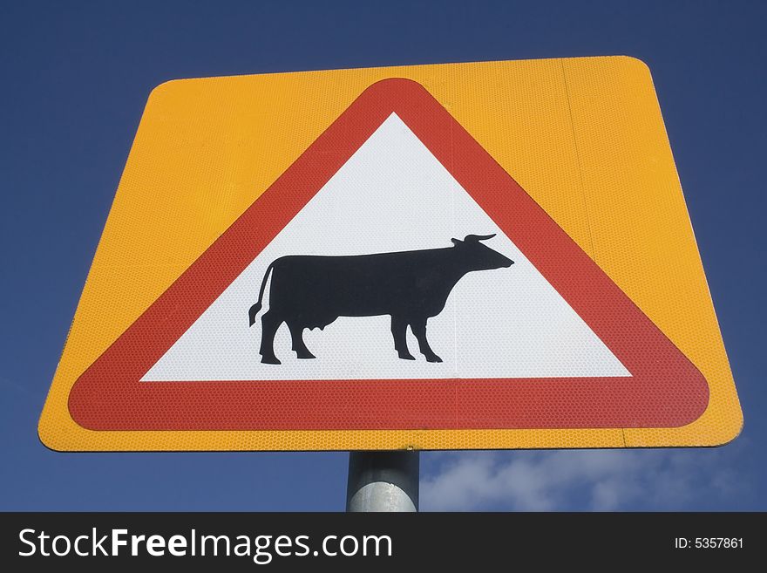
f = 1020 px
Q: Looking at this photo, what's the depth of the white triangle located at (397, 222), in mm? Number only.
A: 1075
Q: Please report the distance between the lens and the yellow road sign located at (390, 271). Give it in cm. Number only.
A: 103.8
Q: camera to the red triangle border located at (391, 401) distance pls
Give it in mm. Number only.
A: 963
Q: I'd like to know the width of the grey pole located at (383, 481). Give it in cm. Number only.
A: 6.6
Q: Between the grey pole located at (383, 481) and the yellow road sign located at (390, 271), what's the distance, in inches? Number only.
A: 8.6
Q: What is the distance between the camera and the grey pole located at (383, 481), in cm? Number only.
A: 93.7
